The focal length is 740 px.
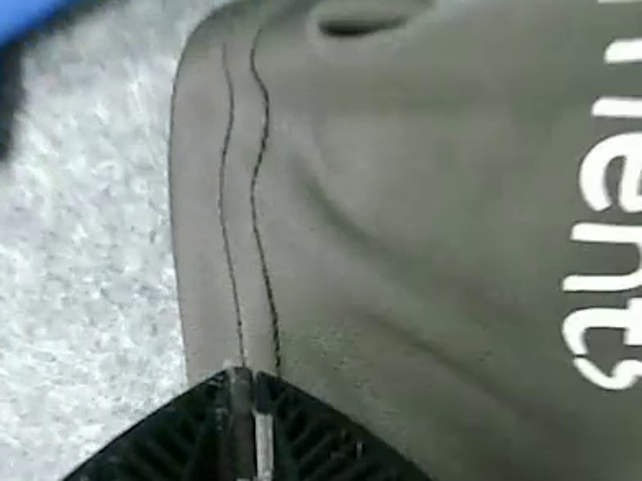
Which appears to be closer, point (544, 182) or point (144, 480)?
point (144, 480)

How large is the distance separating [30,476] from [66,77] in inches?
3.05

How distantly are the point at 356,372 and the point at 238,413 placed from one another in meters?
0.027

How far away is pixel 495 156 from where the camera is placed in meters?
0.138

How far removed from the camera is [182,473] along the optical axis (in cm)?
10.0

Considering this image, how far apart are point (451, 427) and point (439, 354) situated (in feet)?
0.046

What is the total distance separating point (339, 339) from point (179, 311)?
3.0 centimetres

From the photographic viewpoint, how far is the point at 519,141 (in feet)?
0.452

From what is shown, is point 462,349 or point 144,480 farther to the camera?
point 462,349

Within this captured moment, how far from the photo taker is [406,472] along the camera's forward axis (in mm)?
101

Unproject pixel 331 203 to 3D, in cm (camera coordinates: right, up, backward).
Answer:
(0.2, 0.7, -13.8)

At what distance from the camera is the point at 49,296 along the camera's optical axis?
0.451 feet

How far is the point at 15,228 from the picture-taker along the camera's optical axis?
0.135m

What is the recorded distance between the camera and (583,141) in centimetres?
13.8

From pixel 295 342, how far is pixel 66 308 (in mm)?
44

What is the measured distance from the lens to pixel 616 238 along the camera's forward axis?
0.139 meters

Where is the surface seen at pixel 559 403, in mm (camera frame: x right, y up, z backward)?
(44, -31, -142)

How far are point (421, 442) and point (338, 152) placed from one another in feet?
0.183

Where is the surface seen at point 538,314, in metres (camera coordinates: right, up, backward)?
(0.040, -0.014, -0.140)

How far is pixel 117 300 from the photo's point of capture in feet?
0.452

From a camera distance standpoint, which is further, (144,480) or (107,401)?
(107,401)
